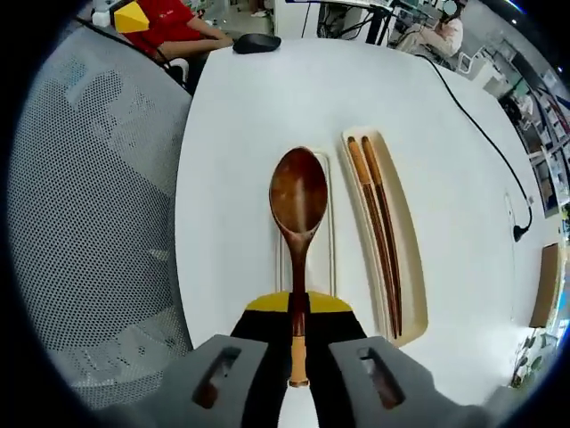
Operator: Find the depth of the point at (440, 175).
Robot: I'd say 207 mm.
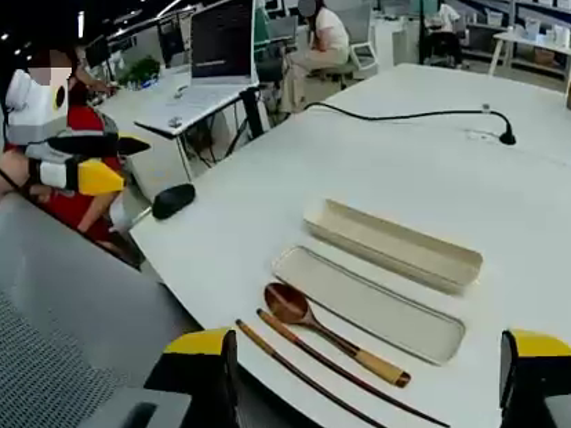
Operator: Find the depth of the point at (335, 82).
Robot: I'd say 2612 mm.
